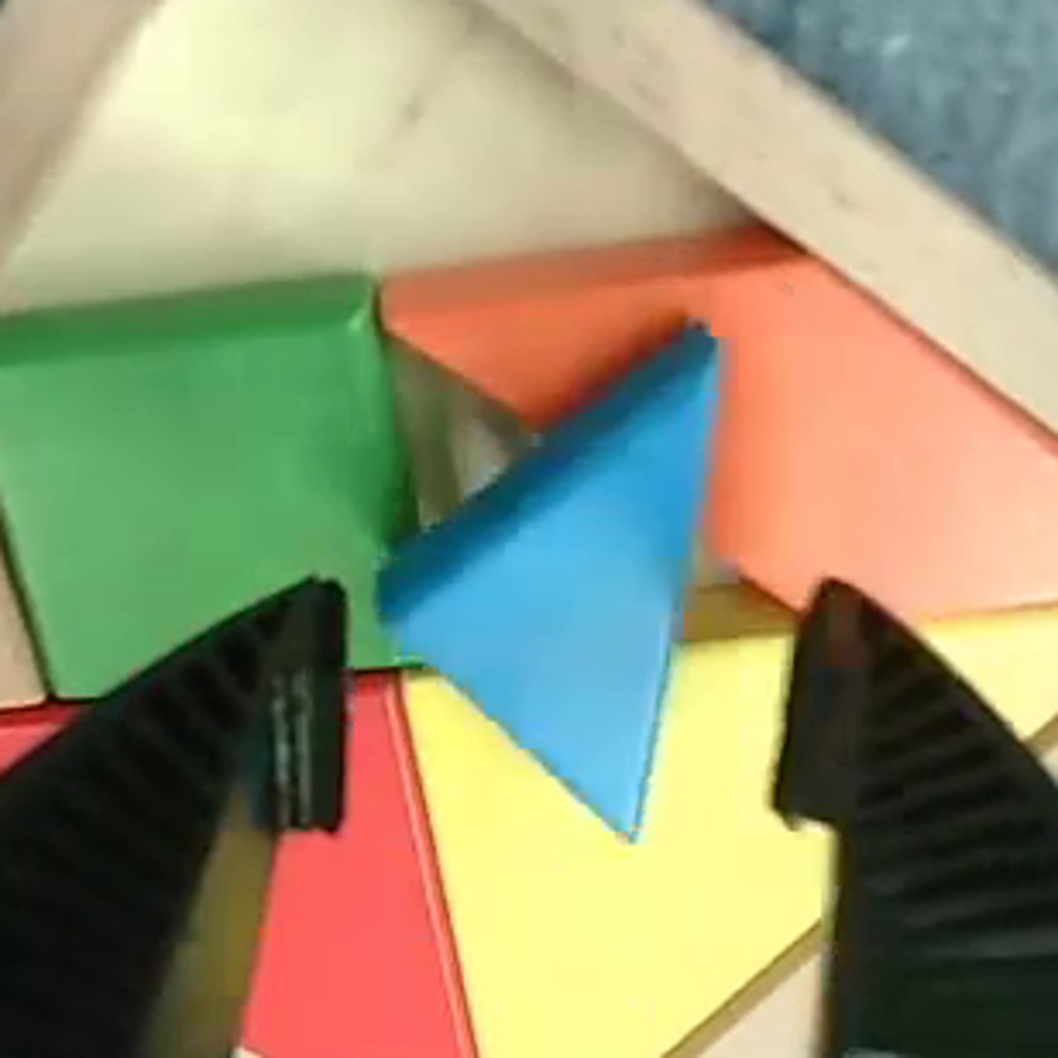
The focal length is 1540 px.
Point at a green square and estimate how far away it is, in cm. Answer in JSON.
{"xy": [190, 455], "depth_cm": 13.0}
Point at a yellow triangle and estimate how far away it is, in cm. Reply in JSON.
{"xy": [602, 946], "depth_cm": 15.2}
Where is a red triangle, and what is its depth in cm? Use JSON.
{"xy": [877, 472], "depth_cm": 13.0}
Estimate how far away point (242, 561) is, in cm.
13.5
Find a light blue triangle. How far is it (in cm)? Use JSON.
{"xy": [541, 595], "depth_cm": 11.9}
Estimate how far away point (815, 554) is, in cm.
13.3
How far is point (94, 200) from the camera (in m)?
0.130
